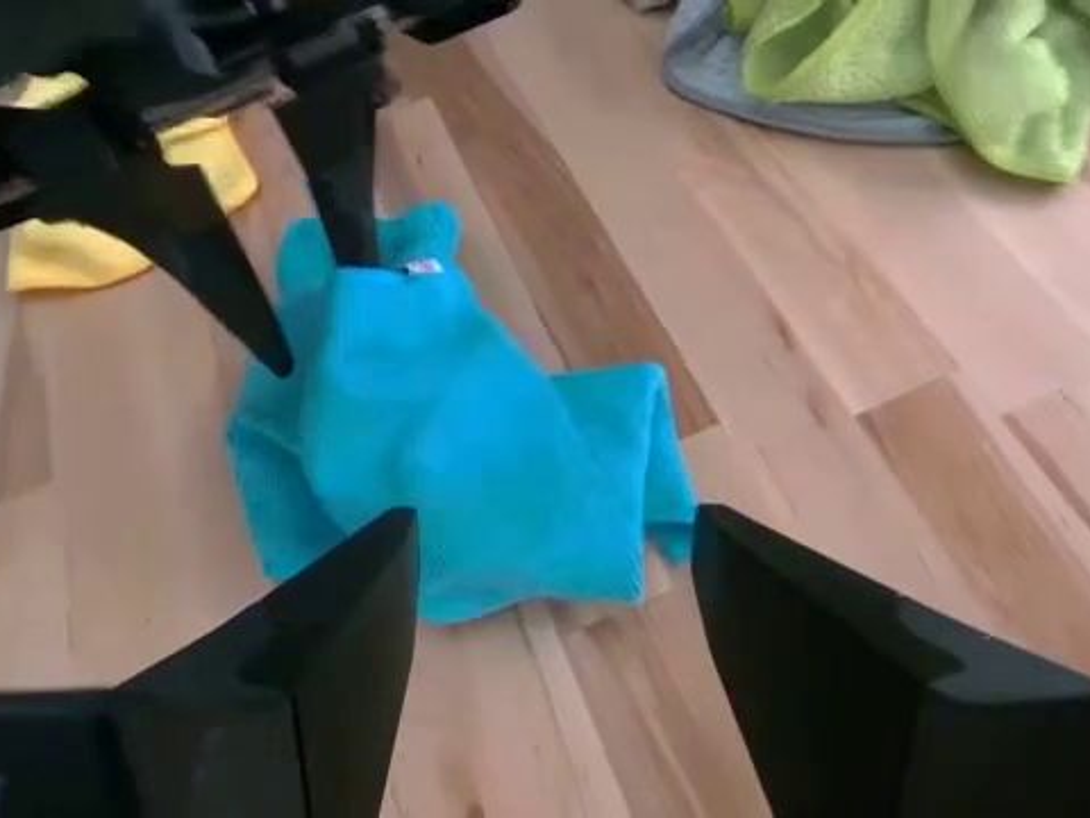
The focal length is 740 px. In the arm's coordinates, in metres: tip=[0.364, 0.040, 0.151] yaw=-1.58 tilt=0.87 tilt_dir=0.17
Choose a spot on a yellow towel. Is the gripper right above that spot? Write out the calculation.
Yellow towel: pixel (69, 257)
Going straight down, the gripper lands at: (627, 687)
Gap right in the picture: about -0.261 m
Gap up in the picture: about 0.210 m
Picture right, in the arm's axes = (cos(yaw), sin(yaw)) = (cos(-1.58), sin(-1.58)) = (-0.009, -1.000)
Picture up, in the arm's axes = (-sin(yaw), cos(yaw)) = (1.000, -0.009)
Move = gap right * picture right + gap up * picture up = -0.261 * (-0.009, -1.000) + 0.210 * (1.000, -0.009) = (0.212, 0.259) m
Target = tip + move = (0.364, 0.040) + (0.212, 0.259) = (0.576, 0.299) m
Distance to move = sqrt(0.212^2 + 0.259^2) = 0.335 m
Lined up (within 0.02 m)? 0.335 >= 0.02, so no
